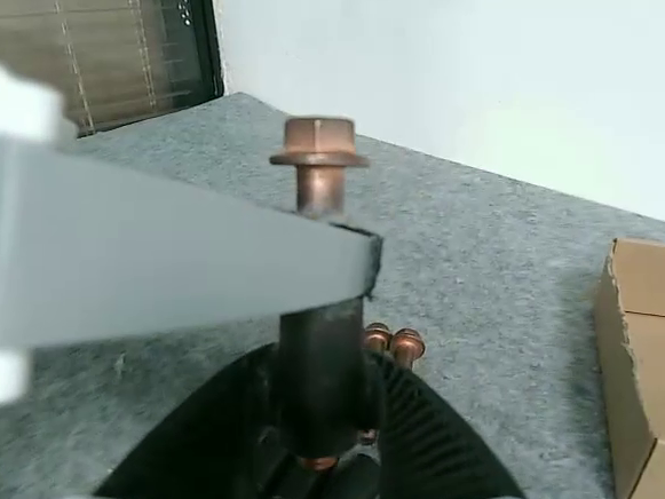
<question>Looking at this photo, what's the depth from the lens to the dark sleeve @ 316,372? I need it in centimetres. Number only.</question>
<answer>11.1</answer>
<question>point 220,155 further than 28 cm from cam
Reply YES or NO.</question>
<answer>YES.</answer>
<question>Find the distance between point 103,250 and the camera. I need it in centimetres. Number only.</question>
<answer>6.2</answer>
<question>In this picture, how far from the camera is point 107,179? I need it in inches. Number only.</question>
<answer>2.5</answer>
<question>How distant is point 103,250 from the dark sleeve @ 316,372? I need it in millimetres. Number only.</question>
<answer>61</answer>
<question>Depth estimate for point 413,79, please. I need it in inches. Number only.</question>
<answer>20.6</answer>
